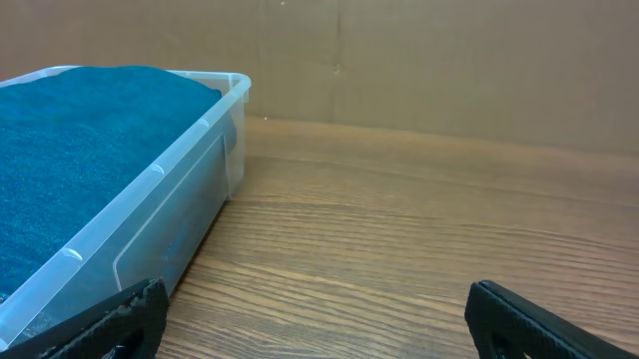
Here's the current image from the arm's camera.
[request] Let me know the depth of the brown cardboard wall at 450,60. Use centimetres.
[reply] 54.0 cm.
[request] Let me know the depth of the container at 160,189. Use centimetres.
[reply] 22.4 cm.
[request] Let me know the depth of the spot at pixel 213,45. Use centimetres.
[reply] 60.4 cm.
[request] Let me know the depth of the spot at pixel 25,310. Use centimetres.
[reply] 12.9 cm.
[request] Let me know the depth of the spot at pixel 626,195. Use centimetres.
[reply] 44.4 cm.
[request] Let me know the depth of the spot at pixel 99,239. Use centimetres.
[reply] 16.7 cm.
